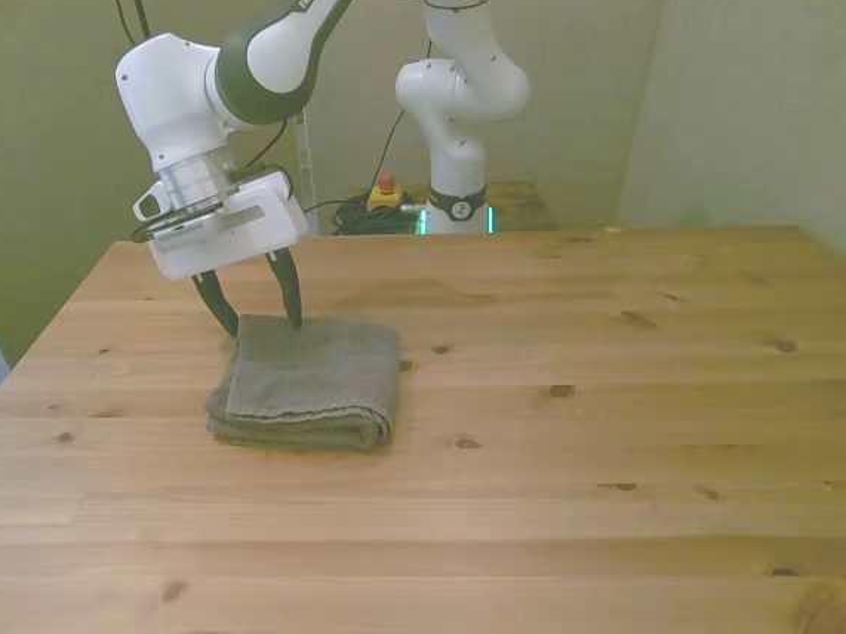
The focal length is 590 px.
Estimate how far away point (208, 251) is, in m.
0.681
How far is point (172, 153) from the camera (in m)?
0.619
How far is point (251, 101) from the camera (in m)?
0.574
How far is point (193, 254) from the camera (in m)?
0.689
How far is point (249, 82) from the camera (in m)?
0.564
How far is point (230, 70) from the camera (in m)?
0.565
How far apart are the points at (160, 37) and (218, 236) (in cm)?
21.5
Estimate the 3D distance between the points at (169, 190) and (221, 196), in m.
0.055
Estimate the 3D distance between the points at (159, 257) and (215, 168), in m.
0.146
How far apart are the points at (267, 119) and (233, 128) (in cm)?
8.9
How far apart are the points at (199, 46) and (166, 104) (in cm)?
8.7
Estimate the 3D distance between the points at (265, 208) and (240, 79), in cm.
13.7
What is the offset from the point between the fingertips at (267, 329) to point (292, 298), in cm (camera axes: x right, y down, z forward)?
3.5, -3.9, -3.2
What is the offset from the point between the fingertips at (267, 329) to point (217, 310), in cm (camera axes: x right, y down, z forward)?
-6.2, -2.4, -0.2
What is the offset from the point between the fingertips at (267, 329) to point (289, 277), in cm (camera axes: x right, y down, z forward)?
3.2, -6.4, -3.6
